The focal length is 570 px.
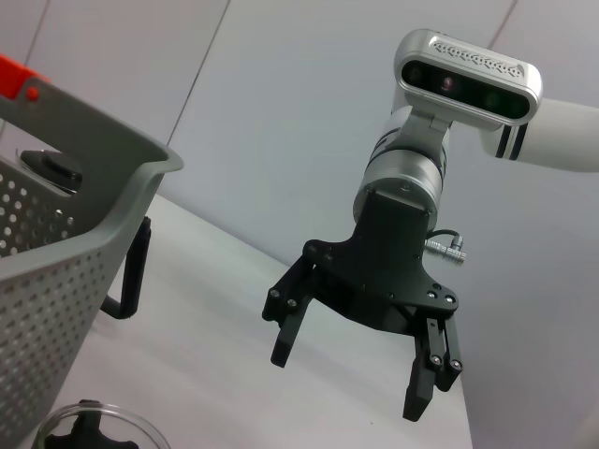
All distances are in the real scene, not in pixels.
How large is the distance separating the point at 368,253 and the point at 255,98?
0.62 meters

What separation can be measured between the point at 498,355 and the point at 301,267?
62.8cm

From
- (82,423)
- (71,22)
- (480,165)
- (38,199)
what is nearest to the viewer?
(82,423)

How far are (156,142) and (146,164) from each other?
67 mm

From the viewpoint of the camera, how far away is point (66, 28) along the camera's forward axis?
972mm

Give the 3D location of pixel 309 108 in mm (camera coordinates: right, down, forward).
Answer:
(25, -191, 903)

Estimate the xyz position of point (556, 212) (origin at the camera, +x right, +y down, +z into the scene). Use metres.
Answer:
(0.382, -0.023, 0.836)

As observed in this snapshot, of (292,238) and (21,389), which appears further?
(292,238)

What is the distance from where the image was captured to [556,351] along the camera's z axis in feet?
2.82

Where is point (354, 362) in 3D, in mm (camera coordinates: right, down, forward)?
(74, 164, 698)

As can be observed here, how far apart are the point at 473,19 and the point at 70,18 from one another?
65.0 cm

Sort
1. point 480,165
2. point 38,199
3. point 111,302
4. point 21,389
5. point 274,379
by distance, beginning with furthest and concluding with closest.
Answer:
1. point 480,165
2. point 274,379
3. point 111,302
4. point 38,199
5. point 21,389

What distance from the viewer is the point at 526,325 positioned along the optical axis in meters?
0.86

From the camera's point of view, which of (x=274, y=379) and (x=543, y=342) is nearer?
(x=274, y=379)

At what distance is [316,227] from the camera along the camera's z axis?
92.4 centimetres

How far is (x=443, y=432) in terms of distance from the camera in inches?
25.10

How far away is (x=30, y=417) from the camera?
1.082 feet

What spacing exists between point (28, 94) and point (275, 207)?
577 millimetres

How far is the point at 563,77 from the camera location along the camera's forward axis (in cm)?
82.1

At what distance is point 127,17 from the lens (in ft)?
3.10

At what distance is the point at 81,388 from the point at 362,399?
30.9cm

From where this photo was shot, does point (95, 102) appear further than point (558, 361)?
Yes

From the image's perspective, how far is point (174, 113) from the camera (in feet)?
3.12
